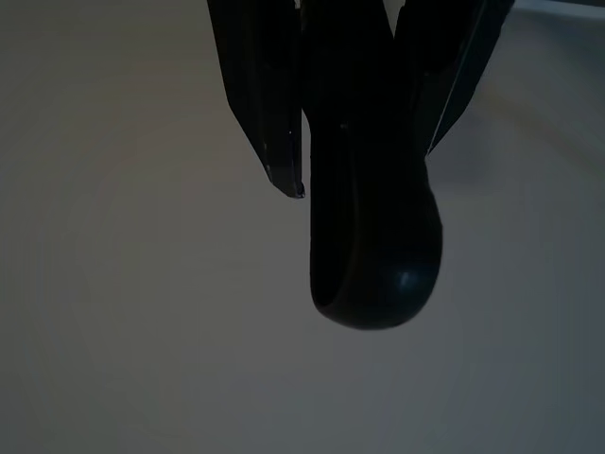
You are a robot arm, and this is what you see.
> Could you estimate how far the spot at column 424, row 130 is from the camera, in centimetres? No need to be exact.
The camera is 7 centimetres from the spot at column 424, row 130.
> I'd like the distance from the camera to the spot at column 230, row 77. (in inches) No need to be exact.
3 inches.
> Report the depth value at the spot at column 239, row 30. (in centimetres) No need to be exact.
It's 6 centimetres away.
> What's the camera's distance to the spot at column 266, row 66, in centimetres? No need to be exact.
Its depth is about 6 centimetres.
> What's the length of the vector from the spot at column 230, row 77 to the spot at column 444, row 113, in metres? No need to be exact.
Roughly 0.04 metres.
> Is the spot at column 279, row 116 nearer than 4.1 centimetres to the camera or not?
no
